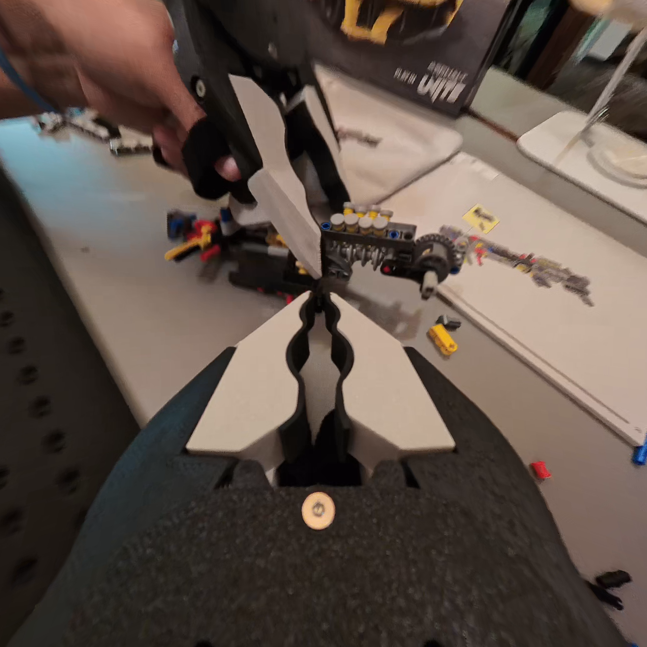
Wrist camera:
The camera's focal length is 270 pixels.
What's the distance to the perforated black mat seen at (35, 385) from the camera position, in centimeters? A rough figure will do. Answer in JSON.
Answer: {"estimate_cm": 15}
How far does the dark set box seen at (402, 45) lie from the point of view of this shot, in centimeters? A rough figure will do. Answer in JSON.
Answer: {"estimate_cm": 34}
Give an estimate of the distance between the chassis seen at (371, 241) and the spot at pixel (453, 369). Use centimeters. A rough figure will do. Answer in JSON.
Answer: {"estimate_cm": 11}
Find the depth of the chassis seen at (371, 241). Use centimeters. A rough figure will do. Answer in JSON.
Answer: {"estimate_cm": 15}
Taking 40 centimeters as the threshold, is the spot at pixel (196, 362) beyond it from the camera? Answer in JSON.
Answer: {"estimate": false}
Out of the spot at pixel (646, 64) and the spot at pixel (36, 348), which one is the farther away? Answer in JSON.
Answer: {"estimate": "spot at pixel (646, 64)"}
Of the spot at pixel (624, 463) and the spot at pixel (552, 4), which has the smaller depth? Answer in JSON.
Answer: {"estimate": "spot at pixel (624, 463)"}
In this picture, how far from the camera is the spot at pixel (453, 369), in centimeters? A rough figure will do. Answer in JSON.
Answer: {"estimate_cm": 19}
